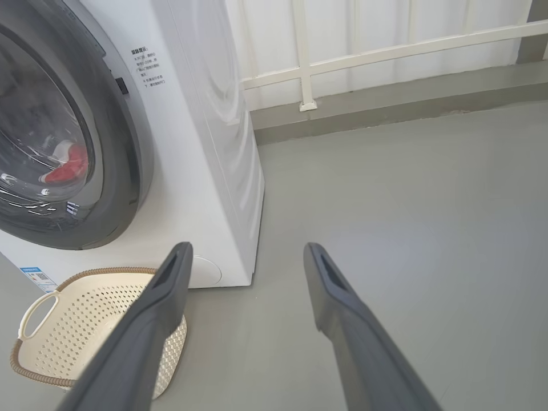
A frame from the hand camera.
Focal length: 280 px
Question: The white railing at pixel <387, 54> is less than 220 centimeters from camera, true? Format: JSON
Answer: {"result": true}

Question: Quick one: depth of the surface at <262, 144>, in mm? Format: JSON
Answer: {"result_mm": 1154}

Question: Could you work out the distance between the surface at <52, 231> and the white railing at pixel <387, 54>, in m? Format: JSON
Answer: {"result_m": 1.162}

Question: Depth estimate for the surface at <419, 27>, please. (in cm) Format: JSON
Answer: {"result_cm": 102.6}

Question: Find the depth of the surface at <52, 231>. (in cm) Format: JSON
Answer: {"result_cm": 45.8}

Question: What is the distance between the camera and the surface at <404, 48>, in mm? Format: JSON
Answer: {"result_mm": 1033}

